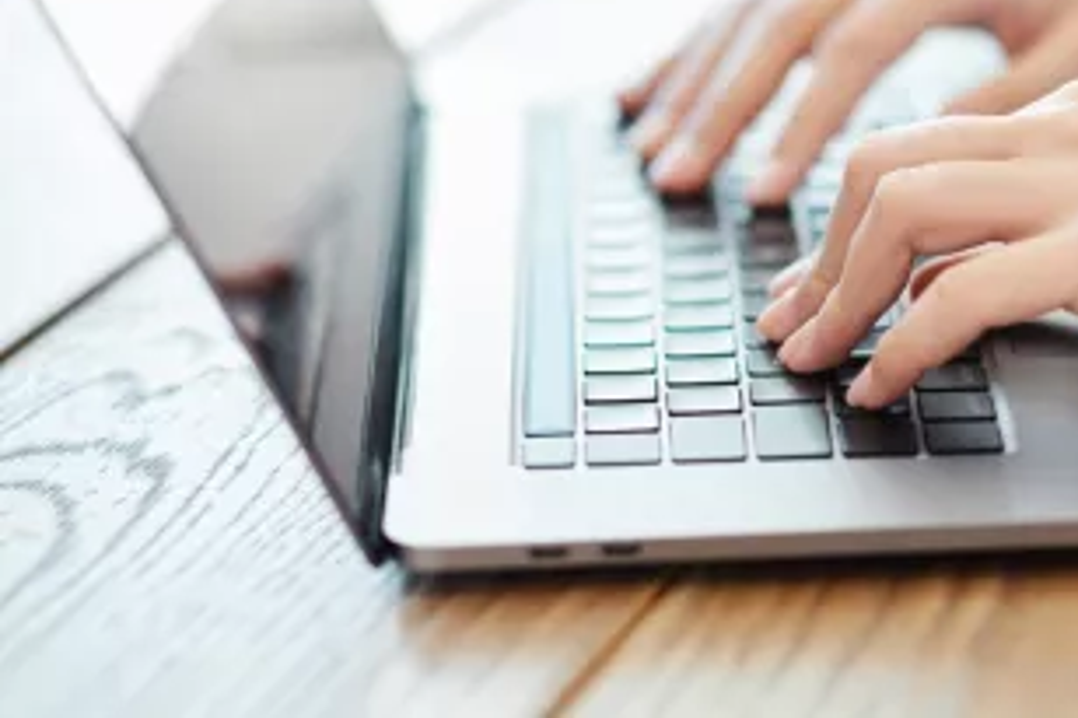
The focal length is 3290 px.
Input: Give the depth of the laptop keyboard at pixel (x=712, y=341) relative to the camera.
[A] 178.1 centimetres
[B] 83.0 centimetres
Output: B
